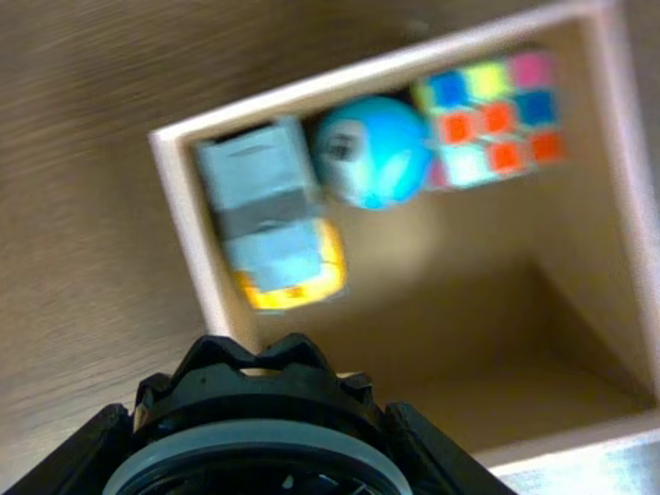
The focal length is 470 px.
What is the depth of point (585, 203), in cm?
23.8
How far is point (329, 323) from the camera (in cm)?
30.7
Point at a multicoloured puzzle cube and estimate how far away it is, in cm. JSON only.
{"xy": [487, 100], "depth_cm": 23.0}
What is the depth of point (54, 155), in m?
0.312
